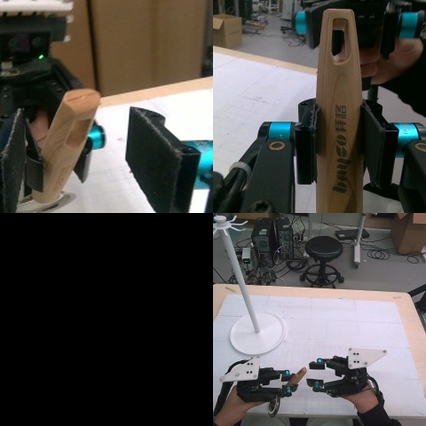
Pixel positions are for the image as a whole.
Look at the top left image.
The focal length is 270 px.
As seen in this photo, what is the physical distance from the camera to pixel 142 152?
97mm

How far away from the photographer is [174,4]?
69.96 inches

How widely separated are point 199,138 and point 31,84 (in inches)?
11.48

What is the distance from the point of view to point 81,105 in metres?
0.108

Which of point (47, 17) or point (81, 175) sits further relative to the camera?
point (47, 17)

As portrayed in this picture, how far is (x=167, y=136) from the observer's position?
8.6 centimetres

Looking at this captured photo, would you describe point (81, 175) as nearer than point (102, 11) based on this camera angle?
Yes

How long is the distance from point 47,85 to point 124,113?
34.1 centimetres

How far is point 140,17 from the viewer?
172.8 centimetres

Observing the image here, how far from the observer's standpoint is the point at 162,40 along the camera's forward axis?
1832mm

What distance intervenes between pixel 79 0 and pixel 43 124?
1551 millimetres

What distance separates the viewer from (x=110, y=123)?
50.5 centimetres

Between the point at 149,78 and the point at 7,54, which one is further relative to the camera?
the point at 149,78

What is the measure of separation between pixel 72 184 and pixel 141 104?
27.3 cm

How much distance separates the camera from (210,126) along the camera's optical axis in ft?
1.488

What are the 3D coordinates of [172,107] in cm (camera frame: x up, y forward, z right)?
(-0.3, 54.7, 12.2)

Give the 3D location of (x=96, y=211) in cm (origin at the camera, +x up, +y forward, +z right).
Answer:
(-12.4, 31.2, -1.2)
